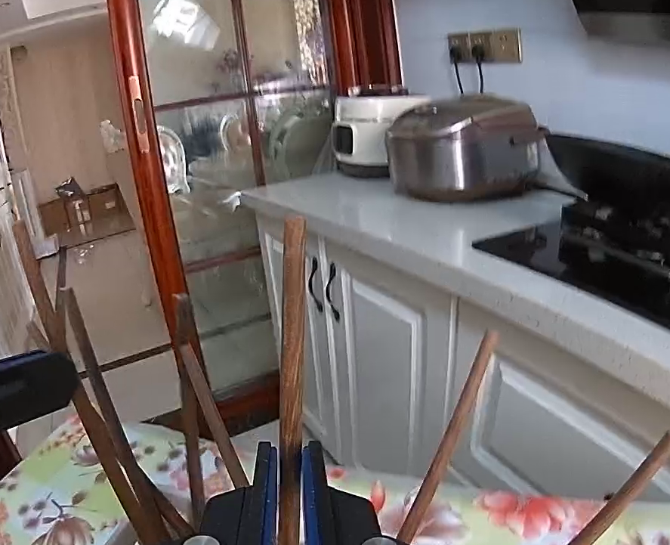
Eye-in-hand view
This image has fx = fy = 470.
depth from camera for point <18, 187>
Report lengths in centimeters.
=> 375.0 cm, roughly.
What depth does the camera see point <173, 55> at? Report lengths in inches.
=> About 47.8 in from the camera.
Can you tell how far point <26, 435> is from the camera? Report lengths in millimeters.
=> Depth: 1515 mm.
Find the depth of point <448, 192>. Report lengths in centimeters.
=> It's about 92.7 cm away.
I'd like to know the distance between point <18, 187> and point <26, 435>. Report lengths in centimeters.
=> About 326.1 cm.
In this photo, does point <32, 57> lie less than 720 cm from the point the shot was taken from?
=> yep
